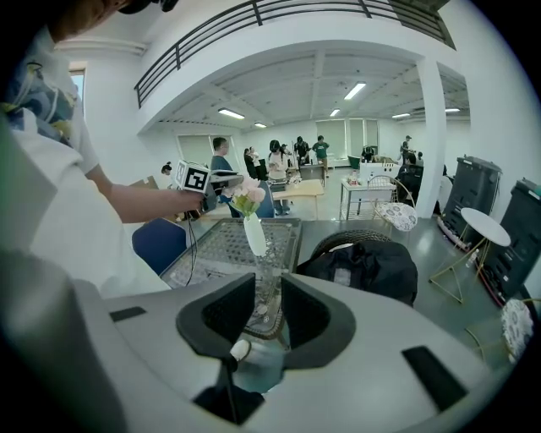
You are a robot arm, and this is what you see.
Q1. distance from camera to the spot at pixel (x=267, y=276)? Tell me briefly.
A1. About 0.46 meters from the camera.

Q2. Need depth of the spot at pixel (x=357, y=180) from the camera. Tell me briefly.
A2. Its depth is about 1.58 meters.

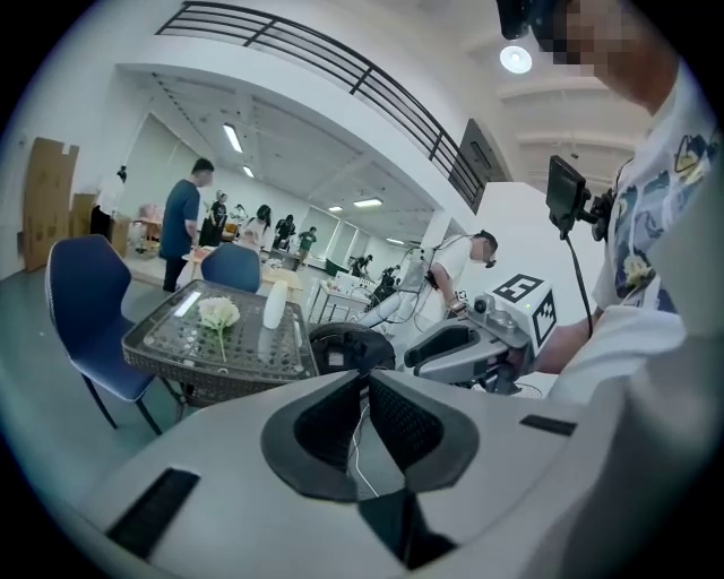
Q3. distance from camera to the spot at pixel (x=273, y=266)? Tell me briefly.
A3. About 1.97 meters from the camera.

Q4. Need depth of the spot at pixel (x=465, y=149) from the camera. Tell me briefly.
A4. Its depth is about 3.88 meters.

